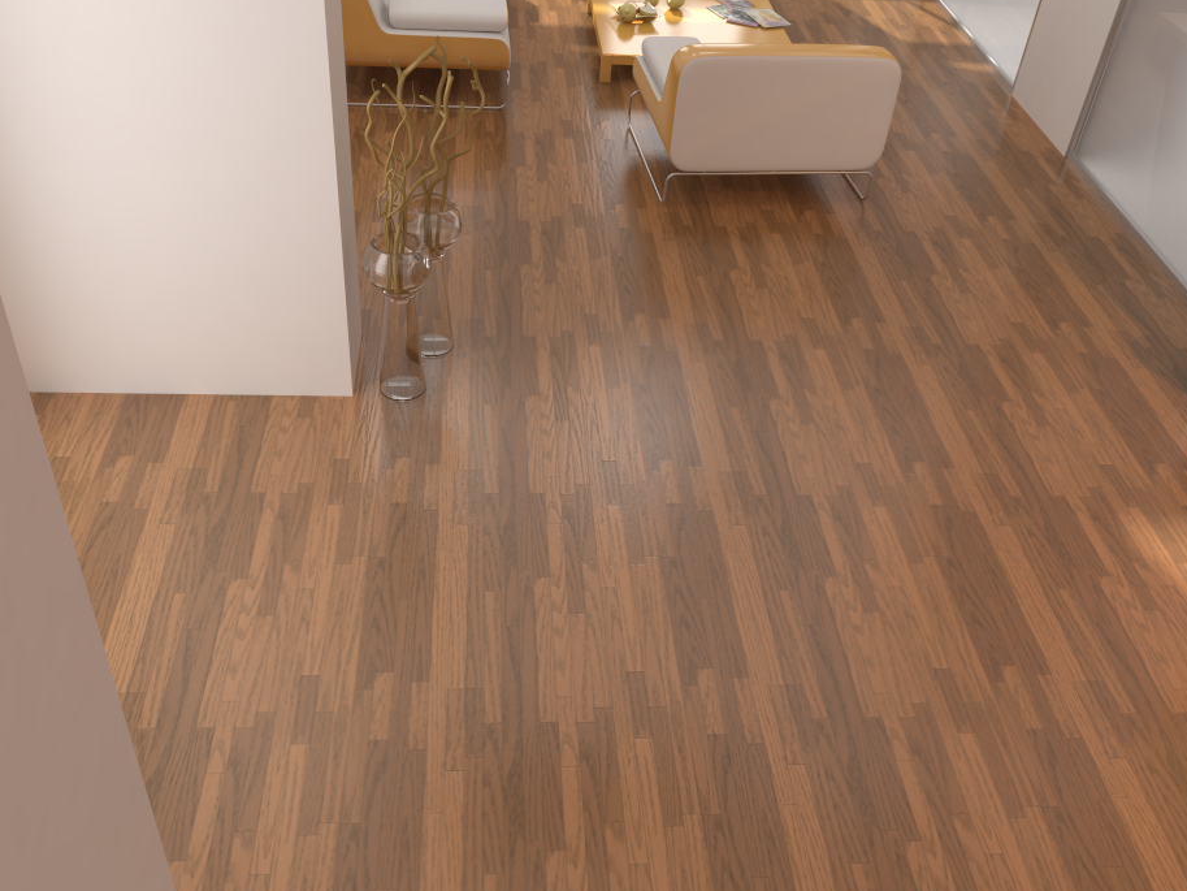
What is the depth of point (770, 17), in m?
6.17
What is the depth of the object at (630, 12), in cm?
603.5
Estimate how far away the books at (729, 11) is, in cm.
624.7
